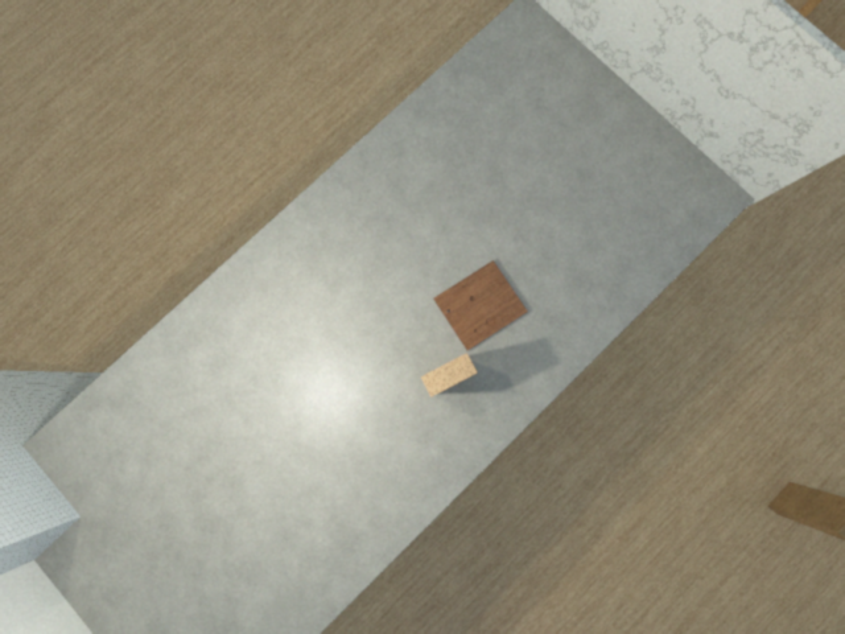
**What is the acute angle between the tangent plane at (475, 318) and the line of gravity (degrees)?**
90

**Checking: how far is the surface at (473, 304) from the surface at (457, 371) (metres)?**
0.260

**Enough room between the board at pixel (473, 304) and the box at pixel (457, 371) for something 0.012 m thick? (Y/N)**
Y

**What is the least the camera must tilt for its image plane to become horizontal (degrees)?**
7

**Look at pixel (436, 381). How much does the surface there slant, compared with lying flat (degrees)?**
0

